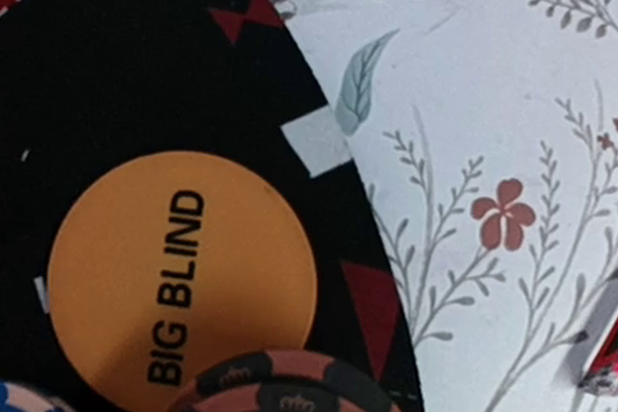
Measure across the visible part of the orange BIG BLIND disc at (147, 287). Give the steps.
Actual span: about 4.9 cm
Endpoints: (56, 332), (296, 215)
Apparent span = sqrt((296 - 56)^2 + (332 - 215)^2) = 267 px
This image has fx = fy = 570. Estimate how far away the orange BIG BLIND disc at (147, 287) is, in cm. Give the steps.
Distance = focal length * actual span / apparent span = 570 * 4.9 / 267 = 10.5 cm
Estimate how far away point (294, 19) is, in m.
0.111
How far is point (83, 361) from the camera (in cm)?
9.5
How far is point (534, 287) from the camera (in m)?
0.103
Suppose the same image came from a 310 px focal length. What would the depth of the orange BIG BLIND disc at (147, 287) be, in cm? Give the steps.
Distance = focal length * actual span / apparent span = 310 * 4.9 / 267 = 5.7 cm
